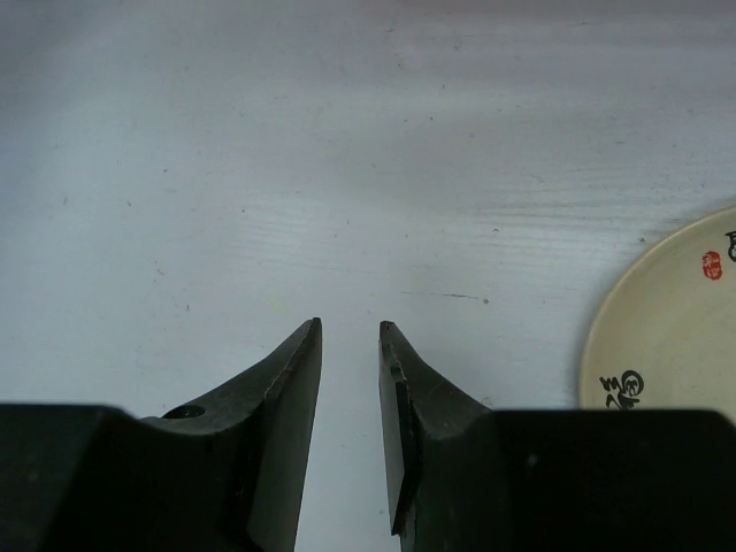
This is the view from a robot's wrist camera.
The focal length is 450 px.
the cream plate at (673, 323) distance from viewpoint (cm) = 18.5
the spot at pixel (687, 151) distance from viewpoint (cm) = 18.9
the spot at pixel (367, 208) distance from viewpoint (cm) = 24.2
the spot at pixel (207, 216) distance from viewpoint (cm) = 28.3
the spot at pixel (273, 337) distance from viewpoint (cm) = 26.1
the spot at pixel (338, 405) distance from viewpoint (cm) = 24.3
